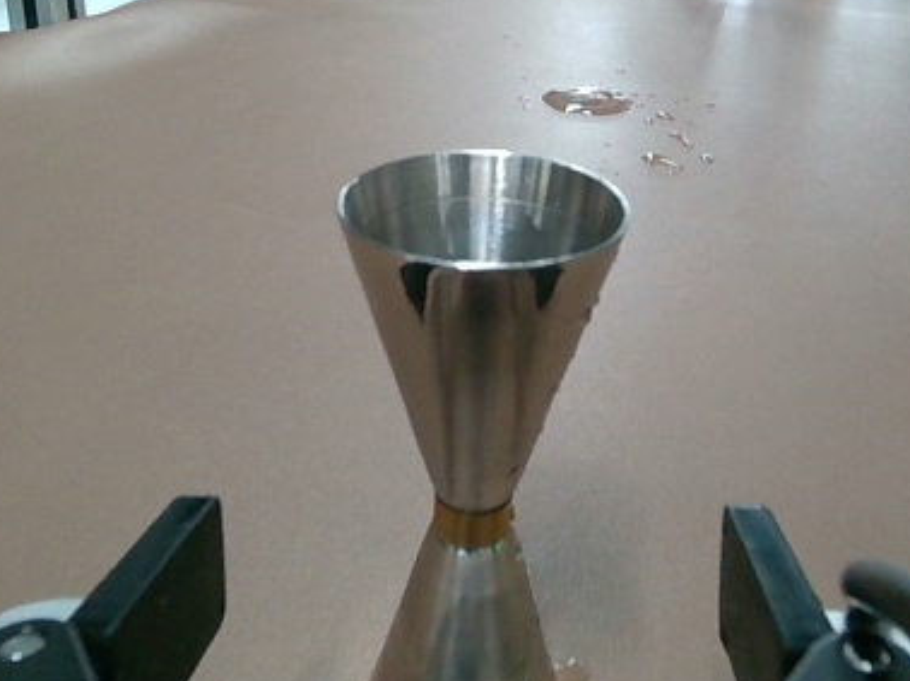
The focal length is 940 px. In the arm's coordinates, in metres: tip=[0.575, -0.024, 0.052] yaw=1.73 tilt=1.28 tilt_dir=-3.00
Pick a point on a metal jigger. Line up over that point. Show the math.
Metal jigger: at (504, 277)
Spot straight below the gripper: (471, 558)
Gap right in the image ≈ 0.005 m
Gap up in the image ≈ -0.009 m, ignoring height (the point only appears above the landing spot because of the viewpoint)
Image right, in the arm's axes = (cos(yaw), sin(yaw)) = (cos(1.73), sin(1.73)) = (-0.159, 0.987)
Image up, in the arm's axes = (-sin(yaw), cos(yaw)) = (-0.987, -0.159)
Move = gap right · image right + gap up · image up = 0.005 · (-0.159, 0.987) + (-0.009) · (-0.987, -0.159) = (0.008, 0.006) m
Target = tip + move = (0.575, -0.024) + (0.008, 0.006) = (0.583, -0.018) m
Distance to move = √(0.008² + 0.006²) = 0.010 m
Already lined up (within 0.02 m)? 0.010 < 0.02, so yes
